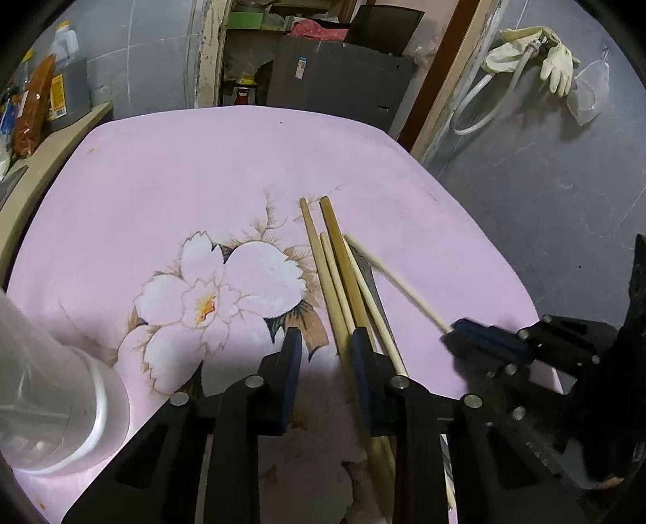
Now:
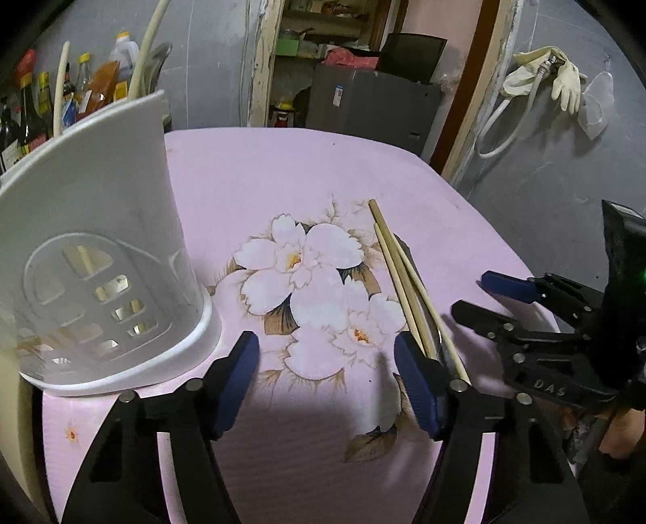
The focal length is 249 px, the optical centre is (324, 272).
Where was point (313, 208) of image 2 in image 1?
[242, 215]
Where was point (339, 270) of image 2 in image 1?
[268, 321]
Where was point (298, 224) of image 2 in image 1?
[215, 247]
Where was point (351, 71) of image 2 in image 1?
[317, 42]
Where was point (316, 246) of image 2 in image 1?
[237, 281]
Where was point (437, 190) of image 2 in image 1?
[409, 178]
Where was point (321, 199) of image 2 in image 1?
[253, 203]
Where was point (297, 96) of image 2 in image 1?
[258, 71]
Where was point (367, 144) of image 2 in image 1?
[324, 121]
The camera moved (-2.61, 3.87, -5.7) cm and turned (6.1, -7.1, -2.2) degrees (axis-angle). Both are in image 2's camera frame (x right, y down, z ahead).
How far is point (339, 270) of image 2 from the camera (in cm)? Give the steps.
Match in image 1: (268, 321)
Lens distortion: small
Without the rotation = (268, 321) rotated by (-6.1, 7.1, 2.2) degrees = (296, 346)
Parallax in y = 346 - 270 = 76 px
Pixels from centre = 346 - 272 = 74 px
Depth = (focal length * move down - pixels from centre * move ahead) / parallax = (249 * 3.87 - 74 * (-5.7)) / 76 = (963.63 - (-421.8)) / 76 = 1385.43 / 76 = 18.2 cm
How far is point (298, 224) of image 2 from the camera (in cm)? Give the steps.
Match in image 1: (215, 247)
Lens distortion: too large to triangulate
Depth ≈ 21.0 cm
